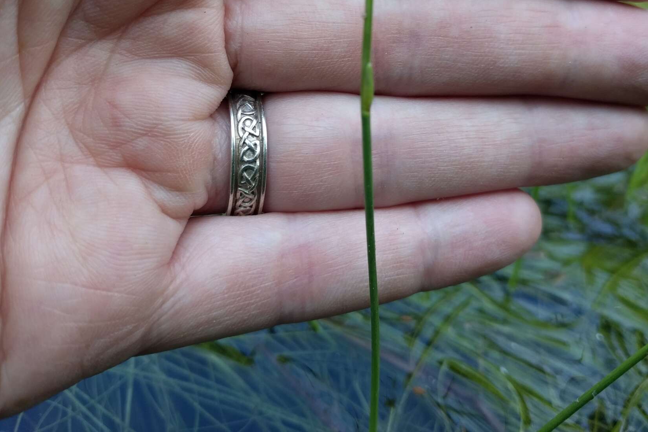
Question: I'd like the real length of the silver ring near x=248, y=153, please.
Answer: 0.020 m

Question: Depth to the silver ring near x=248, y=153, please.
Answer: 0.177 m

